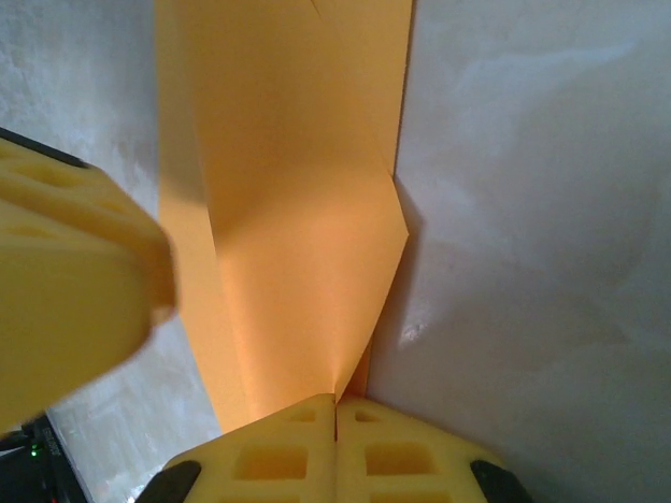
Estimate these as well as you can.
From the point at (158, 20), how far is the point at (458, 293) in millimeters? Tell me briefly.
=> The point at (158, 20) and the point at (458, 293) are 120 millimeters apart.
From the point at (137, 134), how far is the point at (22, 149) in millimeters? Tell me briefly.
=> The point at (137, 134) and the point at (22, 149) are 73 millimeters apart.
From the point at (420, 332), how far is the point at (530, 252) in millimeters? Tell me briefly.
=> The point at (420, 332) and the point at (530, 252) are 25 millimeters apart.
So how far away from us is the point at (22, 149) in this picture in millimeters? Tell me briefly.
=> From where the picture was taken, the point at (22, 149) is about 82 millimeters away.
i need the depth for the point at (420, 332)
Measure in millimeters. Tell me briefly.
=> In camera coordinates, the point at (420, 332) has a depth of 76 millimeters.
